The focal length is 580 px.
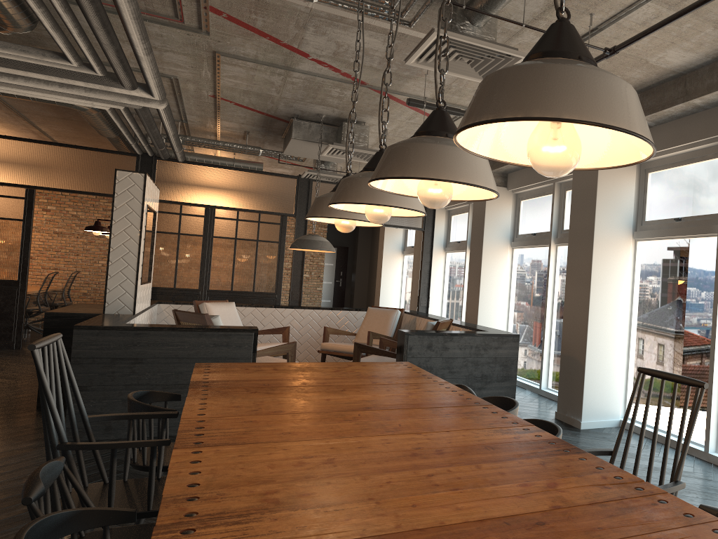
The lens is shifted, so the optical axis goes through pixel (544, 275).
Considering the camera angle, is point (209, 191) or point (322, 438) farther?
point (209, 191)

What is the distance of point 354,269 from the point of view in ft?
50.8

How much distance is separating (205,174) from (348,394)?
7.09 metres

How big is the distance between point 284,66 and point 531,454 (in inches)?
184

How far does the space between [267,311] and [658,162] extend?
18.2 ft

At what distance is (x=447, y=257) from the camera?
10.7 m

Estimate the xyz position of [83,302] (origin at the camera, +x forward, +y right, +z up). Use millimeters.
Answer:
(11291, -8907, -531)

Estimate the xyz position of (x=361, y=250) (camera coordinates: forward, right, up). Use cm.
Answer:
(1538, -481, 64)

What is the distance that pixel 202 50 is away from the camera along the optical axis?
192 inches

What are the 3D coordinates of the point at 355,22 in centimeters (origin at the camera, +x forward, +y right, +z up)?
(415, -134, 180)

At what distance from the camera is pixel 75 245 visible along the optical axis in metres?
11.2

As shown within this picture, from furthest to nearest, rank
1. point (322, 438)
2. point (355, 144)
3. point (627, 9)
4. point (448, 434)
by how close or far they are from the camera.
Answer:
point (355, 144) > point (627, 9) > point (448, 434) > point (322, 438)

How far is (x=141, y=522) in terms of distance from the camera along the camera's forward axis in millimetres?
2403

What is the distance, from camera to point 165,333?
439 cm

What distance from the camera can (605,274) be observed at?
5.61 metres

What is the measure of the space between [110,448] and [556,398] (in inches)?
206

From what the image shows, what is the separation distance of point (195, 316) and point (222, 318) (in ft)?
6.35

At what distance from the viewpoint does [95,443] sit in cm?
187

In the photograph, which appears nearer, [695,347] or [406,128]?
[695,347]

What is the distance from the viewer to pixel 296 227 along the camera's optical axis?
28.6 ft

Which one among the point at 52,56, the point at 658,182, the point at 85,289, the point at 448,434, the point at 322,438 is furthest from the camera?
the point at 85,289

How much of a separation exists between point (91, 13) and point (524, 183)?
16.4ft

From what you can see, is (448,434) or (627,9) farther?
(627,9)
